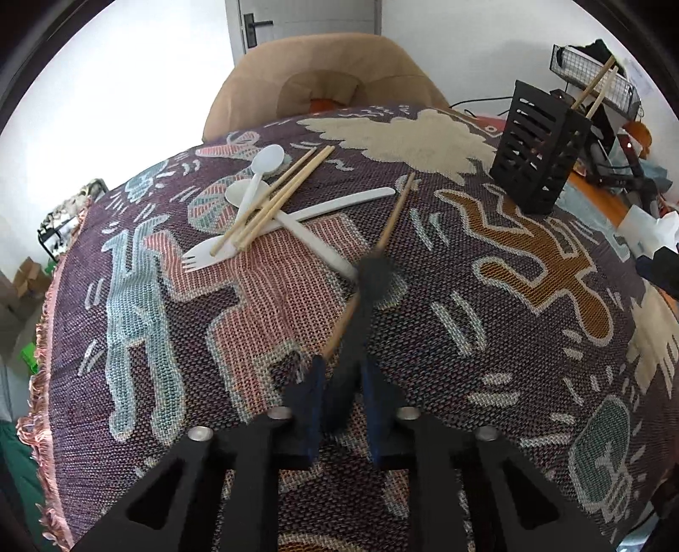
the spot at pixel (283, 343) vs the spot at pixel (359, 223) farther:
The spot at pixel (359, 223).
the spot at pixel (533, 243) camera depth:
18.1 cm.
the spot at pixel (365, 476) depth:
10.0 cm.
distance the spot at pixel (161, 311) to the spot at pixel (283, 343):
9.6 cm.
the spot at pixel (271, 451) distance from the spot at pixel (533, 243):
24.0 cm.
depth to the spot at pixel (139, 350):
13.5 cm.
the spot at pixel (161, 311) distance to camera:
15.2 cm.
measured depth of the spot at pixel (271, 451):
6.4 cm.
